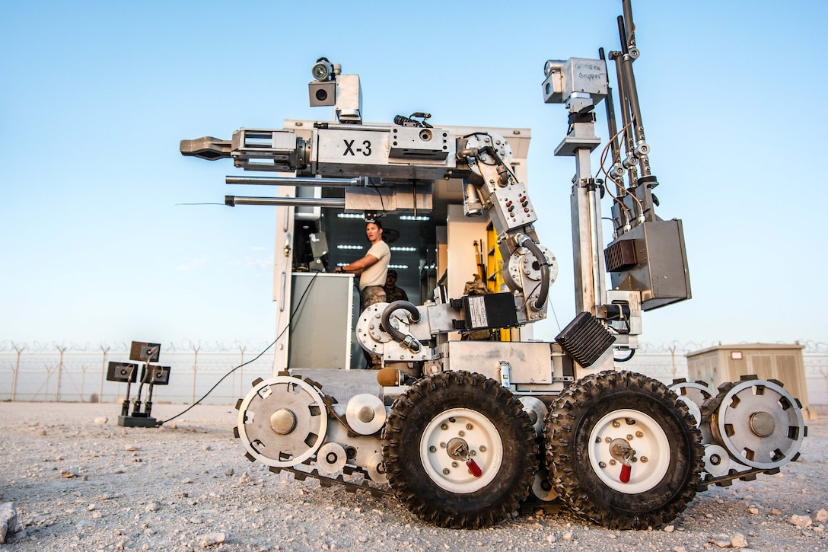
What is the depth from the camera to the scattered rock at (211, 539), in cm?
263.5
